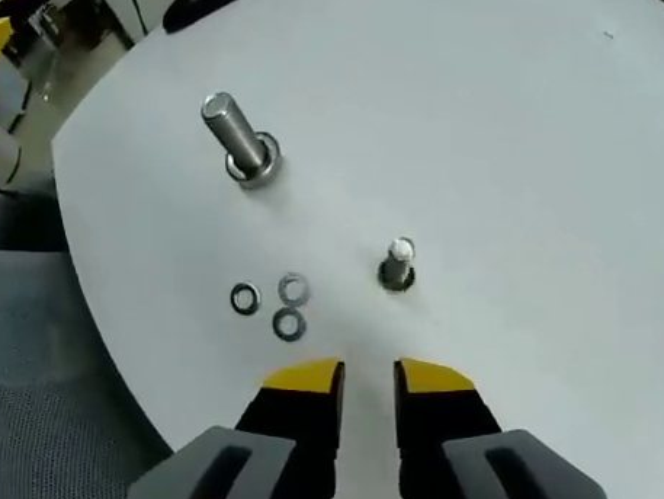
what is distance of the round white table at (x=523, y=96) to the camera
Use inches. Around 7.1 in.
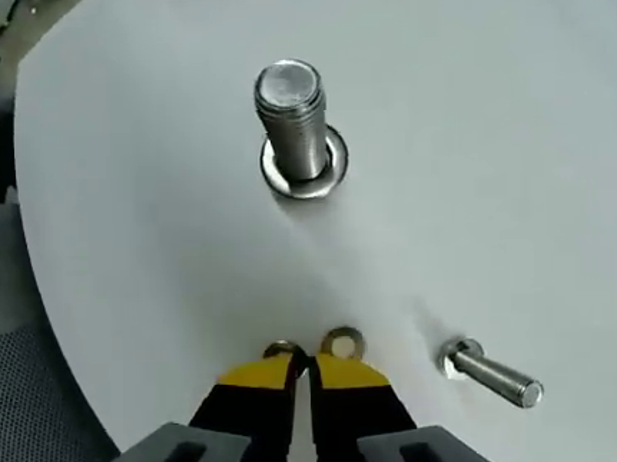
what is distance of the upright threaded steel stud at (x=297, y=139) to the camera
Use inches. Around 3.5 in.
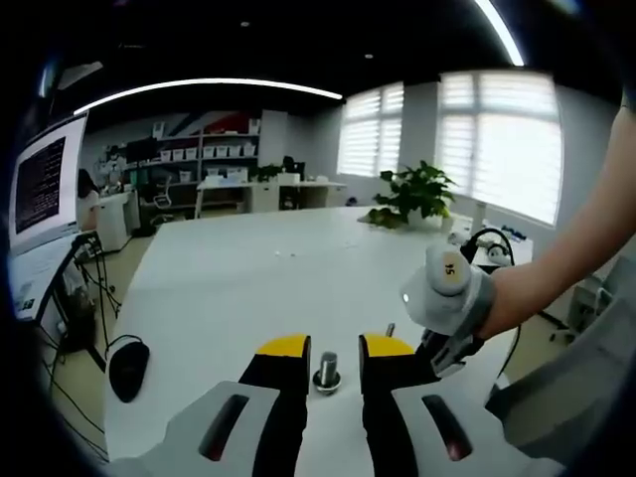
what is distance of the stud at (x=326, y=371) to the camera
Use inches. Around 8.3 in.
